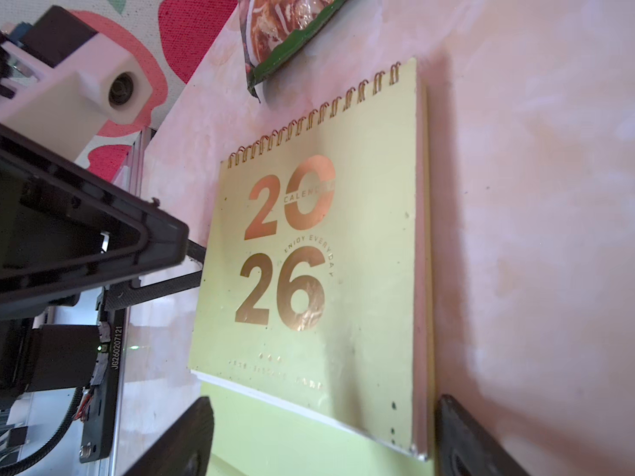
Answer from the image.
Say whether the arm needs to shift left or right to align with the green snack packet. left
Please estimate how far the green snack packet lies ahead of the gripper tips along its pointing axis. 168 millimetres
